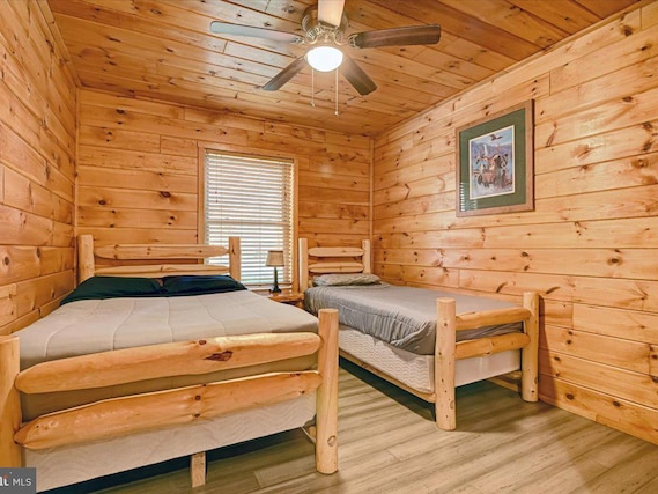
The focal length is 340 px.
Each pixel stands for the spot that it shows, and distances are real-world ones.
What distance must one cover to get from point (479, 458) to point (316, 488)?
0.87 meters

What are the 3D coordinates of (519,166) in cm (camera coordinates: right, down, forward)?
(148, -63, 266)

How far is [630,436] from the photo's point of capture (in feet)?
6.52

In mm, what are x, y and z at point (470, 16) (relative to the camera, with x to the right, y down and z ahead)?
(883, -1443, 2138)

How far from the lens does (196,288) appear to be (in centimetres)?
272

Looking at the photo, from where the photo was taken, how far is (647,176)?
197 cm

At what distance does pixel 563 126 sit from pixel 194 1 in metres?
2.52

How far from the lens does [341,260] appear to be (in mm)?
4224

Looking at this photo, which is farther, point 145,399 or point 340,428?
point 340,428

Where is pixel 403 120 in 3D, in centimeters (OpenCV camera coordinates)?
(84, -144, 389)

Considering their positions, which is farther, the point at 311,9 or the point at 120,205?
the point at 120,205

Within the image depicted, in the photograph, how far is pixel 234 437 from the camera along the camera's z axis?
1508 mm

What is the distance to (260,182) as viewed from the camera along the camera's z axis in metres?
3.81

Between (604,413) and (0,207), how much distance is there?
3.46 metres

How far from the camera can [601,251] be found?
2158 millimetres

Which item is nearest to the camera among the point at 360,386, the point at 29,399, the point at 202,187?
the point at 29,399

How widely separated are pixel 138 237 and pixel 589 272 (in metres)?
3.65

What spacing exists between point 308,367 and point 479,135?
8.14ft

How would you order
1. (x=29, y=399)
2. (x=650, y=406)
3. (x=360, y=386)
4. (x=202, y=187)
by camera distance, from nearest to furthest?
(x=29, y=399), (x=650, y=406), (x=360, y=386), (x=202, y=187)

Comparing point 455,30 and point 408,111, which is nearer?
point 455,30

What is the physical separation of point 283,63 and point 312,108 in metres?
0.86

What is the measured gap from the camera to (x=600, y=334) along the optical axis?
2.16 metres

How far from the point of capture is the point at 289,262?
3943 mm
